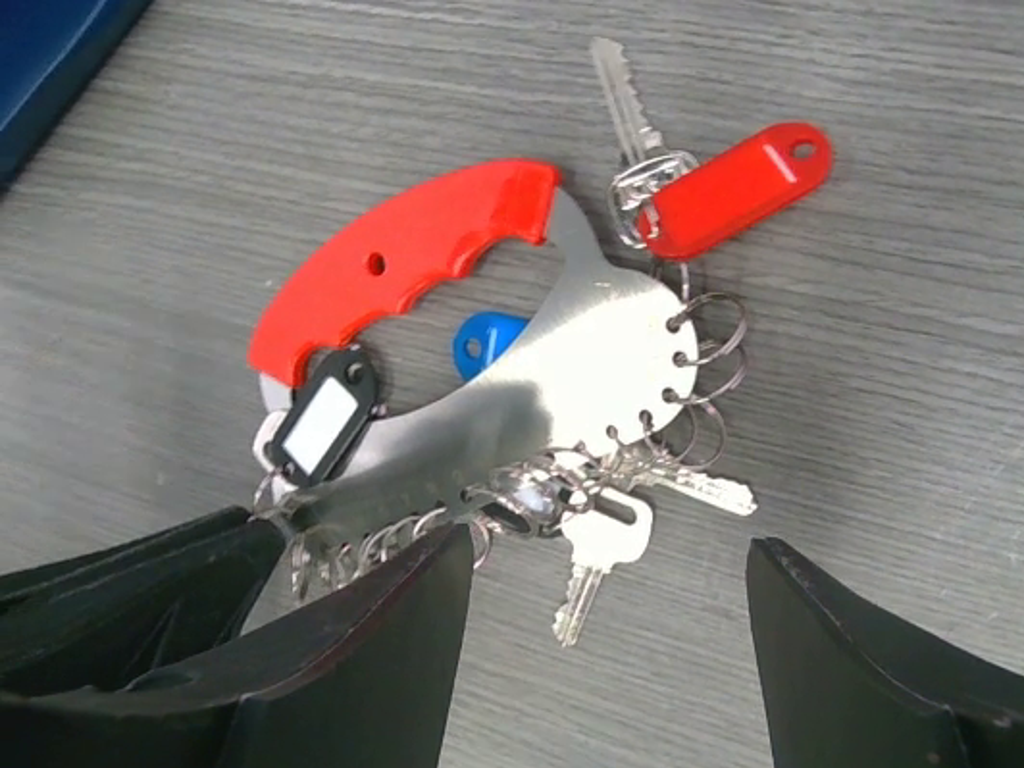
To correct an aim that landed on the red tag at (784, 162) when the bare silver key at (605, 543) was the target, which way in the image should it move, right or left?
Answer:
left
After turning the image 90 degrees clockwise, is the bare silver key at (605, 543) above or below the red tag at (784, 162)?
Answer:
above
